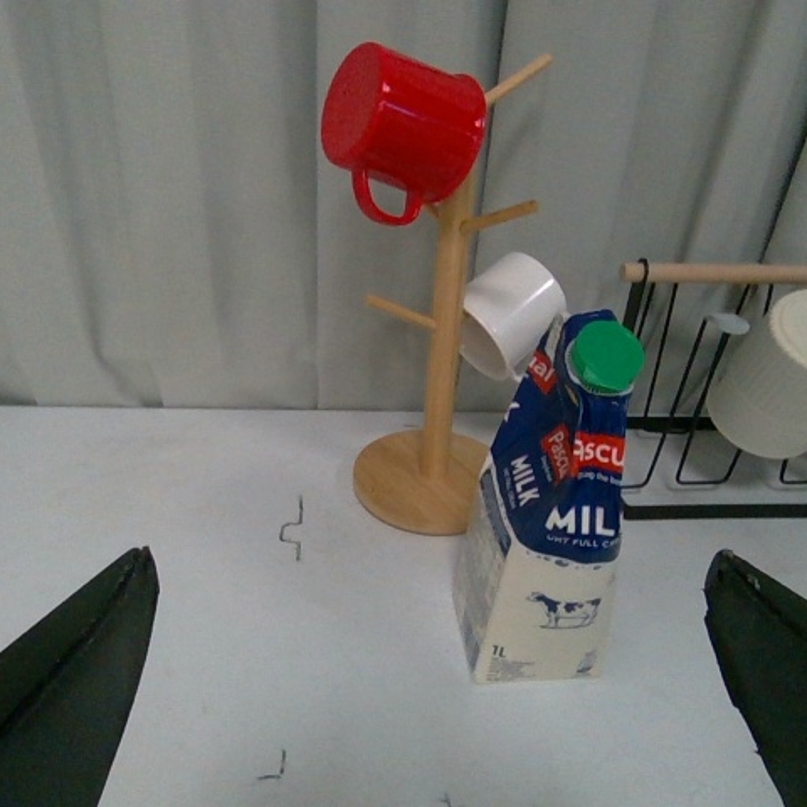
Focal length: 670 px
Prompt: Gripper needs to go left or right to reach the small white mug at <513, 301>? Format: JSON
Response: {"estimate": "right"}

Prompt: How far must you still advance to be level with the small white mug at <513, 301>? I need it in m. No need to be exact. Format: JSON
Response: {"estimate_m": 0.35}

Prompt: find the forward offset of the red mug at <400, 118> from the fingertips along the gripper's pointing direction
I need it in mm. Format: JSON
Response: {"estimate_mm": 296}

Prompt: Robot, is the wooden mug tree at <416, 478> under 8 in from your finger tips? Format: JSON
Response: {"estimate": false}

